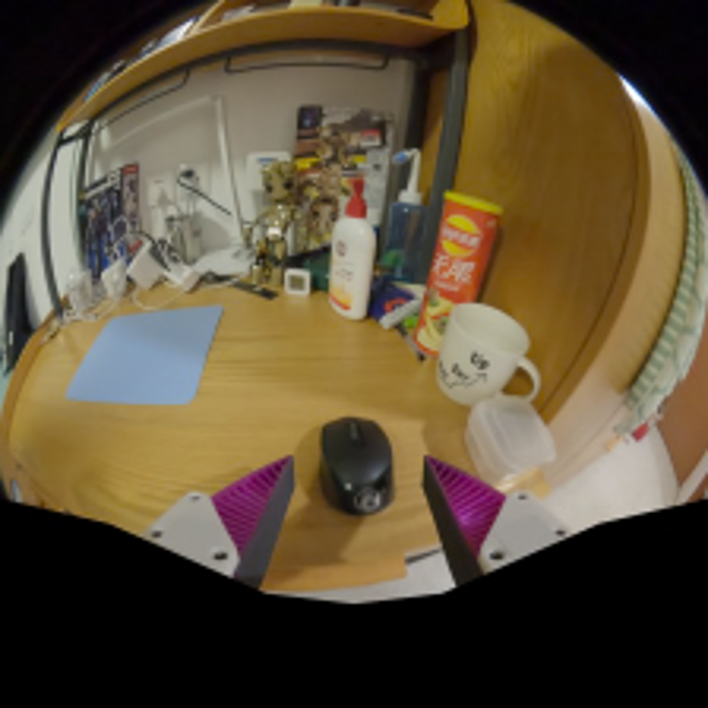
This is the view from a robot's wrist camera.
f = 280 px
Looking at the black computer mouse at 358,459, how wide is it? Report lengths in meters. Approximately 0.051 meters.
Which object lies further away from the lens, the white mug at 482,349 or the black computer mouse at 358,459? The white mug.
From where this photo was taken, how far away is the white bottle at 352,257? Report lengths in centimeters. Approximately 35.3 centimeters.
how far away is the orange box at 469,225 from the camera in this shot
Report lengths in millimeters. Approximately 251 millimeters.
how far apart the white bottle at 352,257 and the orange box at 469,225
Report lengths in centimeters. Approximately 16.0 centimeters.
